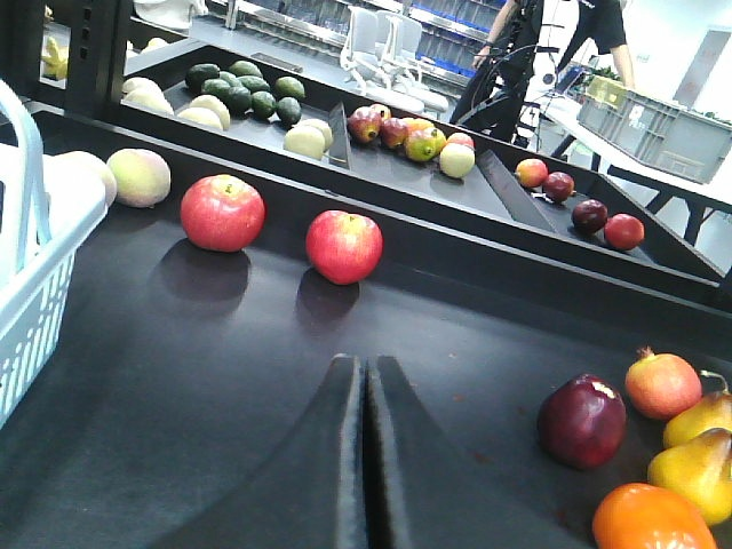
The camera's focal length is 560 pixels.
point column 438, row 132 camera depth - 1440 mm
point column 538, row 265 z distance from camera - 846 mm
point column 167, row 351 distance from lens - 519 mm
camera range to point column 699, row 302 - 988 mm
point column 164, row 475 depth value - 405 mm
